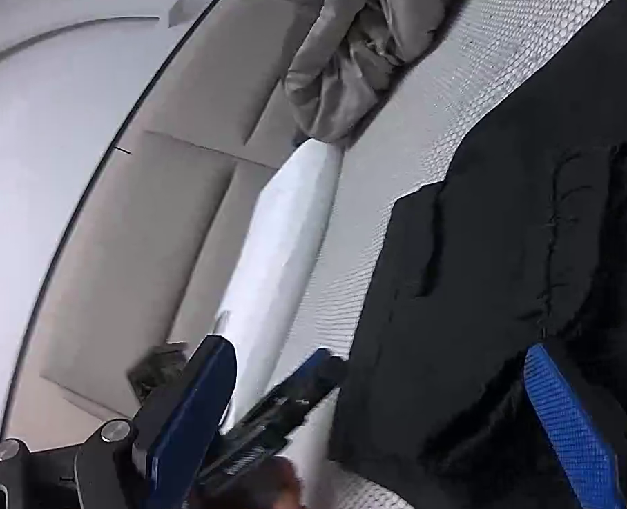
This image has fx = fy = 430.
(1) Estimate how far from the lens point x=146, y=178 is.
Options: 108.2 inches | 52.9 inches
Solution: 52.9 inches
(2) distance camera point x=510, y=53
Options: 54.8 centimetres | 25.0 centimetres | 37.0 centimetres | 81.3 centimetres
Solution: 37.0 centimetres
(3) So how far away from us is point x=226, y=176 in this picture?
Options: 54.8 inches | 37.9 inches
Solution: 54.8 inches
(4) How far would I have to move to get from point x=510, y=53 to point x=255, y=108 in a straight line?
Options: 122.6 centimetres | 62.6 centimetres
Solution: 122.6 centimetres
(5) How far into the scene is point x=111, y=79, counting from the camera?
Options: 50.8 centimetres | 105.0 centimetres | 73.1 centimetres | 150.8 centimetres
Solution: 150.8 centimetres
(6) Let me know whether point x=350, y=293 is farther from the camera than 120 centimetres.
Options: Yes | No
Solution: No
